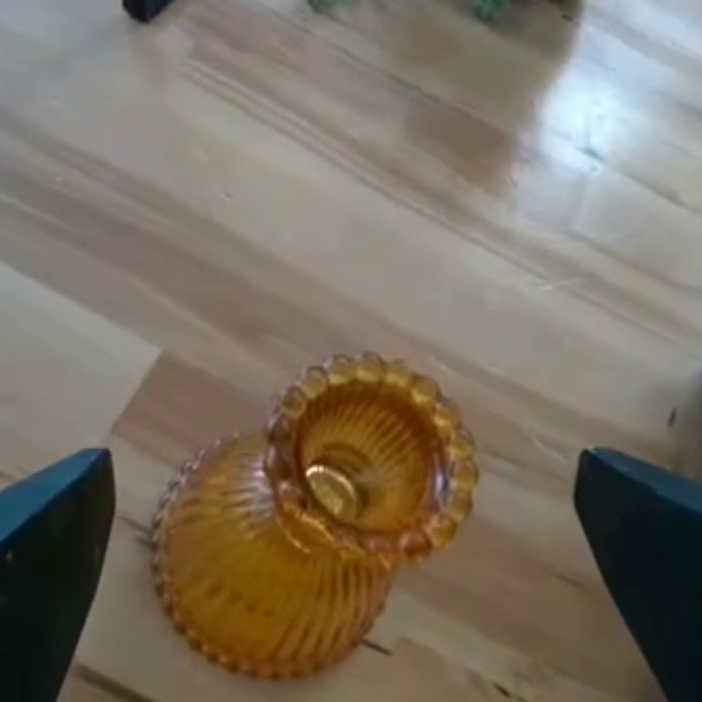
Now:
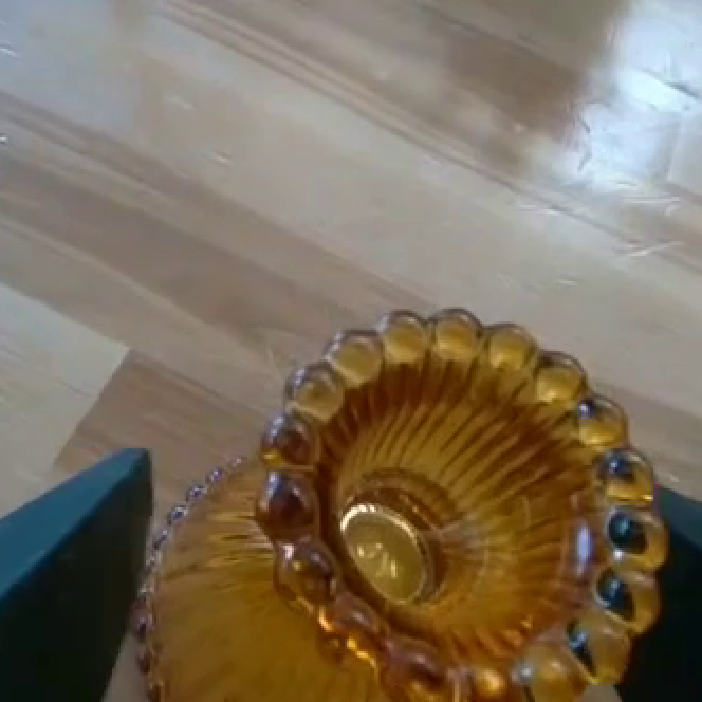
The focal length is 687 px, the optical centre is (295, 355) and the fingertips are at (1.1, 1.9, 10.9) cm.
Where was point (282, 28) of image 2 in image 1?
[275, 89]
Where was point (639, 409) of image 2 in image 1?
[535, 404]
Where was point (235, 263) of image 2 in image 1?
[240, 284]
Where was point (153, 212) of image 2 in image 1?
[177, 241]
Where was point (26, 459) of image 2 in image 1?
[89, 429]
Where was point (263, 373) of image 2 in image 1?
[261, 370]
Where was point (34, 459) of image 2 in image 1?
[95, 429]
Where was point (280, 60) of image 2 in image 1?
[273, 117]
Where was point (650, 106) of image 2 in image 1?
[565, 167]
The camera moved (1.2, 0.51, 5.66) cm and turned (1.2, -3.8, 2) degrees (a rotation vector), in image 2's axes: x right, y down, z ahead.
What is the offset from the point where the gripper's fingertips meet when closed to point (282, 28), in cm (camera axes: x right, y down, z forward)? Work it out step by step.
In image 1: (275, 89)
Lens distortion: small
Without the rotation = (275, 89) rotated by (-1.2, 3.8, -2) degrees = (312, 106)
Parallax in y = 106 - 28 = 78 px
Pixels from centre = 106 - 355 = -249 px
Depth = (focal length * move down - pixels from centre * move ahead) / parallax = (687 * 0.51 - (-249) * 5.66) / 78 = (350.37 - (-1409.34)) / 78 = 1759.71 / 78 = 22.6 cm
Right of the camera = (x - centre x) * depth / focal length = (282 - 295) * 22.6 / 687 = -0.4 cm
Down from the camera = (y - centre y) * depth / focal length = (28 - 355) * 22.6 / 687 = -10.8 cm
Offset = (right, down, depth) - fingertips = (-0.4, -10.8, 22.6) - (1.1, 1.9, 10.9) = (-1.5, -12.7, 11.7) cm
Between the fingers? no
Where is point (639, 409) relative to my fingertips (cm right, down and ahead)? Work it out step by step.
In image 1: (535, 404)
Lens distortion: small
Without the rotation = (535, 404) rotated by (-1.2, 3.8, -2) degrees = (590, 411)
Parallax in x = 590 - 639 = -49 px
Pixels from centre = 590 - 295 = 295 px
Depth = (focal length * move right - pixels from centre * move ahead) / parallax = (687 * 1.2 - 295 * 5.66) / (-49) = (824.4 - 1669.7) / (-49) = -845.3 / (-49) = 17.3 cm
Right of the camera = (x - centre x) * depth / focal length = (639 - 295) * 17.3 / 687 = 8.7 cm
Down from the camera = (y - centre y) * depth / focal length = (409 - 355) * 17.3 / 687 = 1.4 cm
Offset = (right, down, depth) - fingertips = (8.7, 1.4, 17.3) - (1.1, 1.9, 10.9) = (7.6, -0.5, 6.4) cm
Between the fingers? no
